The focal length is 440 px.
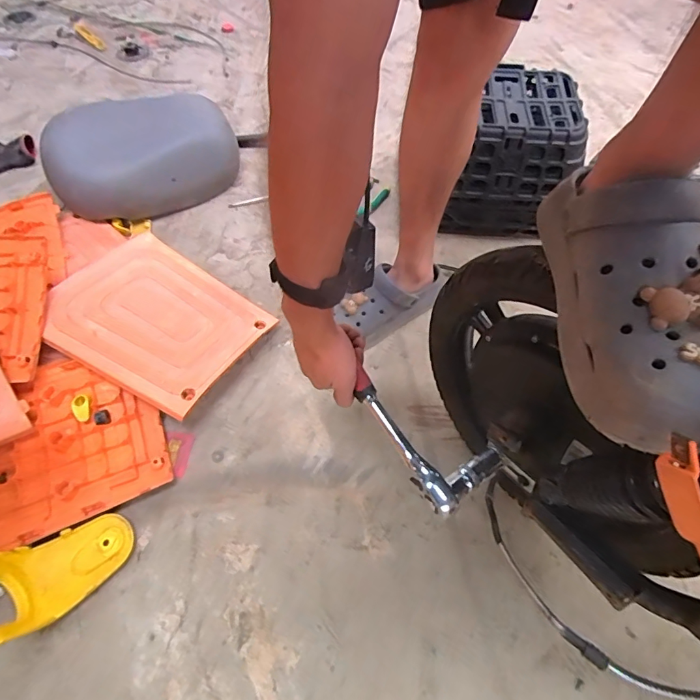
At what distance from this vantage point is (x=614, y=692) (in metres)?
0.53

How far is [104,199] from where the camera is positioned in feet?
2.72

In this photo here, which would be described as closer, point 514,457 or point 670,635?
point 514,457

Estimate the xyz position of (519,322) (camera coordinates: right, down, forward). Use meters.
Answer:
(0.181, -0.029, 0.470)

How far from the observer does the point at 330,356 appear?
1.451 feet

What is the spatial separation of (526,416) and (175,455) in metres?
0.49

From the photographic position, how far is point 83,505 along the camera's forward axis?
59.6cm

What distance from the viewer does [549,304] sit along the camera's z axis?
0.38 metres

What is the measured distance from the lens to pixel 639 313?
28.2 centimetres

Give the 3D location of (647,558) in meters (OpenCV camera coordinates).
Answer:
(0.305, 0.214, 0.451)

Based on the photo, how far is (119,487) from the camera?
2.016 feet

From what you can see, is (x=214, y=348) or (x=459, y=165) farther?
(x=214, y=348)

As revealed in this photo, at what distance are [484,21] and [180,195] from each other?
64.9 cm

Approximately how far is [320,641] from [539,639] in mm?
272

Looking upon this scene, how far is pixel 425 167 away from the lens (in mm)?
587

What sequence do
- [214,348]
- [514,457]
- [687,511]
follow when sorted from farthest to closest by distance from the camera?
[214,348] > [514,457] > [687,511]

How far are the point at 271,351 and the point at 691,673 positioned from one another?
705 millimetres

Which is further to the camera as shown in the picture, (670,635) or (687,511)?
(670,635)

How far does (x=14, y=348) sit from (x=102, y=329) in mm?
121

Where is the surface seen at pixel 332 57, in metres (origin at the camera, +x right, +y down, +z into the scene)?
(-0.009, -0.157, 0.236)

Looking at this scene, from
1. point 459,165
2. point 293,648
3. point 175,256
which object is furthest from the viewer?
point 175,256

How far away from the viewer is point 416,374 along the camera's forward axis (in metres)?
0.75

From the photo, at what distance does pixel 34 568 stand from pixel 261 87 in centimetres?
113.9
